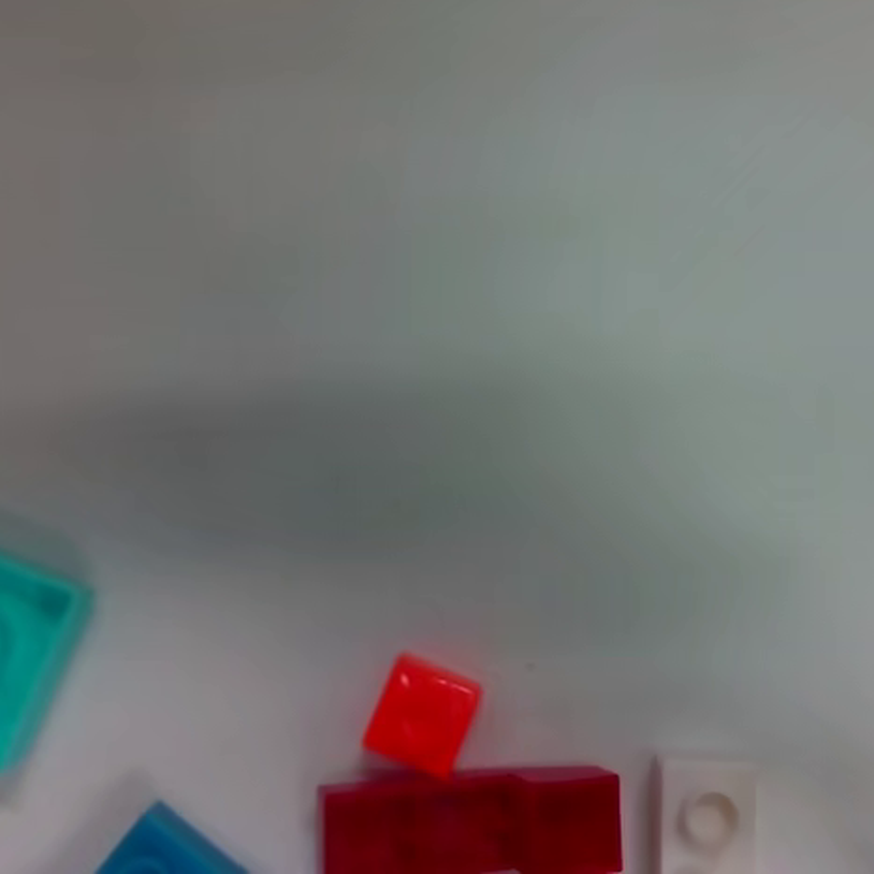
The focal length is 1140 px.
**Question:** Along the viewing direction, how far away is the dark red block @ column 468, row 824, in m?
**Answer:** Estimated at 0.189 m.

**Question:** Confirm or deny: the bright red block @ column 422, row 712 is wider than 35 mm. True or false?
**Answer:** False

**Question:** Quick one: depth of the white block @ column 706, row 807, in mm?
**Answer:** 198 mm from the camera.

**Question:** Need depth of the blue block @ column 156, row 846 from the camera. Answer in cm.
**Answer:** I'd say 18.7 cm.

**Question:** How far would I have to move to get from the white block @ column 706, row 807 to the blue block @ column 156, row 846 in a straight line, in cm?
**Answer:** About 9.2 cm apart.

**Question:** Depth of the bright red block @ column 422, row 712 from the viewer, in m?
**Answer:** The depth is 0.192 m.

